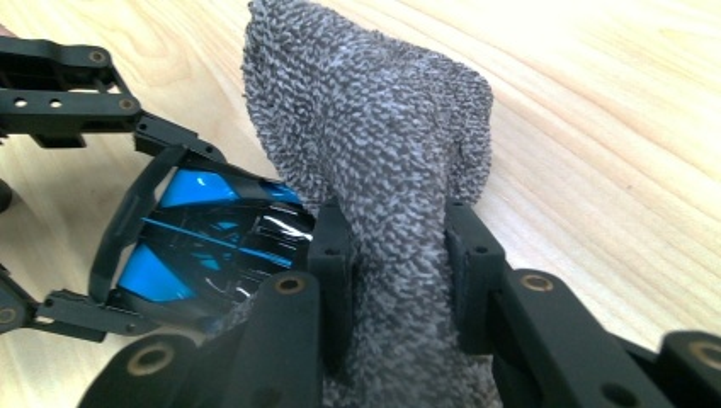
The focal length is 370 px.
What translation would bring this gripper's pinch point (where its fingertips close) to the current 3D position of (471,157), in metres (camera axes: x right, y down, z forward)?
(0.030, -0.023, 0.016)

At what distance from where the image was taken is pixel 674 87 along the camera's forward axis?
0.503 ft

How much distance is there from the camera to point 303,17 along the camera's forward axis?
9.7cm

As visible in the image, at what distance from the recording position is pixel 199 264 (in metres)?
0.133

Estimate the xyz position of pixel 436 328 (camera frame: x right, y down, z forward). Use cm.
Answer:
(1.5, 2.5, 7.3)

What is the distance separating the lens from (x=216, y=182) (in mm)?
147

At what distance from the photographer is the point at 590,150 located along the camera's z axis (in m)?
0.150

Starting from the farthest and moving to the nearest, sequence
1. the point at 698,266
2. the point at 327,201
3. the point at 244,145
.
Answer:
the point at 244,145 → the point at 698,266 → the point at 327,201

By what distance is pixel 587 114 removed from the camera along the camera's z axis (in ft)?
0.513

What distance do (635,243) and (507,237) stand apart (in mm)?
44

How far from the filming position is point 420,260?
0.076m

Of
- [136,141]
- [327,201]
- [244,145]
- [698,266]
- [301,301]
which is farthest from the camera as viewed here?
[244,145]

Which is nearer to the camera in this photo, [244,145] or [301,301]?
[301,301]

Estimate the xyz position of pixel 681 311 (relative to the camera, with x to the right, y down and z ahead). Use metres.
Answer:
(0.107, 0.036, 0.122)

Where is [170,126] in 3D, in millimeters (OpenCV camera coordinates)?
(-80, -33, 156)

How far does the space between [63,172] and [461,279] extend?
0.766 ft

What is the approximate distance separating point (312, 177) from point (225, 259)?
0.048 meters

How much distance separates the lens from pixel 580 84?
163 mm

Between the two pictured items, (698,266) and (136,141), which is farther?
(136,141)

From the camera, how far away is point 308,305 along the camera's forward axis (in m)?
0.064

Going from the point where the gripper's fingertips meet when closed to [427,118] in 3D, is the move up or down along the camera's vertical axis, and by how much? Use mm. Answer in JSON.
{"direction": "up", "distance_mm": 27}

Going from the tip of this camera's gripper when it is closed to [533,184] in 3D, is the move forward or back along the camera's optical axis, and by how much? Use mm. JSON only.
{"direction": "forward", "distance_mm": 37}

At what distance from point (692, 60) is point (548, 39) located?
5.8 centimetres

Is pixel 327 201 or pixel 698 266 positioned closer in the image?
pixel 327 201

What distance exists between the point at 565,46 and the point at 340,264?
16.5cm

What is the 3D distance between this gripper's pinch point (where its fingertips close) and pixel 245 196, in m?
0.061

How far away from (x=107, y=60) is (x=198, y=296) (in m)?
0.107
